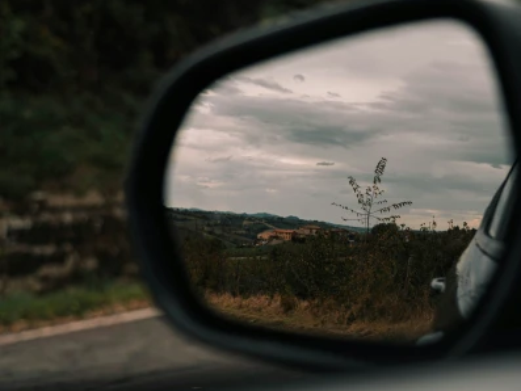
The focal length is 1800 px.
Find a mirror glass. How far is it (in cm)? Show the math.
Location: (349, 185)
Opposite edges: (179, 248), (507, 127)
Size in pixels = √((507 − 179)² + (248 − 127)²) = 350 px
True size ≈ 17.0 cm
Distance = focal length × true size / size in pixels = 1800 × 17.0 / 350 = 87.4 cm
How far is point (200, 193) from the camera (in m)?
0.976
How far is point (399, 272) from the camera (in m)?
0.851
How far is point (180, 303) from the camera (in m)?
1.010
